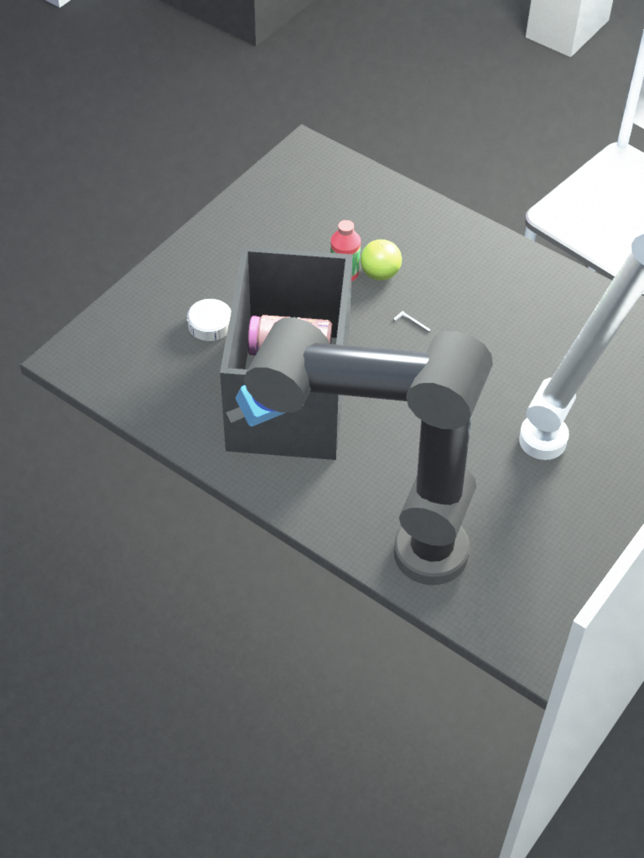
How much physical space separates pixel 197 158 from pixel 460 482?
7.815 feet

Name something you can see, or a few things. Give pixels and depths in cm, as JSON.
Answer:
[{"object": "can", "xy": [209, 319], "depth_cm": 262.8}]

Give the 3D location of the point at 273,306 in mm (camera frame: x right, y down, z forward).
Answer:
(-91, -231, 2591)

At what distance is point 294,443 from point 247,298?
0.980 ft

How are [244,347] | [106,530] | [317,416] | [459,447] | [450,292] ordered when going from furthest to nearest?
1. [106,530]
2. [450,292]
3. [244,347]
4. [317,416]
5. [459,447]

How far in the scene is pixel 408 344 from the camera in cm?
264.2

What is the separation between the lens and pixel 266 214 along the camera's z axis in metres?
2.858

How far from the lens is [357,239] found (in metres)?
2.678

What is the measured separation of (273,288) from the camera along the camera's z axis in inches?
100.52

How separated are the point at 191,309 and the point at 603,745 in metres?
1.358

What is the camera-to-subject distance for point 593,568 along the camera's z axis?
2338 mm

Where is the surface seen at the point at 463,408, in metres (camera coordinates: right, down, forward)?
(0.199, -0.029, 1.940)

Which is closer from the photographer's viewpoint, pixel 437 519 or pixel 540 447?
pixel 437 519

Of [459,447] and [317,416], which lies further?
[317,416]

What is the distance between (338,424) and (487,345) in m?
0.385

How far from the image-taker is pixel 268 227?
2834 mm

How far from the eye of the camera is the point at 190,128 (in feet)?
14.256

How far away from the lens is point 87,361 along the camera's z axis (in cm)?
260.6
